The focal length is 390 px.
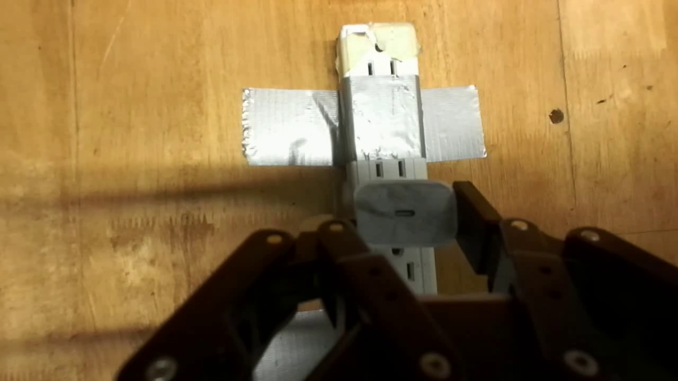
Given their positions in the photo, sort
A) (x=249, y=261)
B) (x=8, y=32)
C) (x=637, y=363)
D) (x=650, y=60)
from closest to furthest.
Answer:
(x=637, y=363) < (x=249, y=261) < (x=8, y=32) < (x=650, y=60)

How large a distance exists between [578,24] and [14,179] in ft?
1.19

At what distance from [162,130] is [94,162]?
4.3 centimetres

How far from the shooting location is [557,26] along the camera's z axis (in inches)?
10.29

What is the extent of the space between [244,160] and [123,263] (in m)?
0.09

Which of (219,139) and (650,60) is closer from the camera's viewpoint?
(219,139)

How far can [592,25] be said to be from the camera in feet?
0.87

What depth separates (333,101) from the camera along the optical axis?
0.24m

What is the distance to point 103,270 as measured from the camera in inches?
8.79

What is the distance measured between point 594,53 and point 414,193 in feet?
0.65

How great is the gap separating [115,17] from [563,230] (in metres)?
0.31

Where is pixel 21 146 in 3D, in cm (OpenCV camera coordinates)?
(-18.2, -2.6, 22.2)

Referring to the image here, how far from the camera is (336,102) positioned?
0.793ft

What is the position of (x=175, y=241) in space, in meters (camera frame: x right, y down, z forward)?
(-0.097, 0.029, 0.228)

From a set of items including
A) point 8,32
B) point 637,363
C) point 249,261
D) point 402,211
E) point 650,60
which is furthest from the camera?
point 650,60

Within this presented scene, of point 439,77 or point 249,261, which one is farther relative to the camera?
point 439,77

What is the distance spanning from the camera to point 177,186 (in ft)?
0.76

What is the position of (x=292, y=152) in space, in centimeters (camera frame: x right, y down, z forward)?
(-3.0, -2.5, 23.8)

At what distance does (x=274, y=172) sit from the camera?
236mm

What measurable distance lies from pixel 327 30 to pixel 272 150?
8.4 cm

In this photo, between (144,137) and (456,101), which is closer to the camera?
(144,137)

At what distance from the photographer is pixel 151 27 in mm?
233

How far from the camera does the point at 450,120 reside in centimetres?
25.0
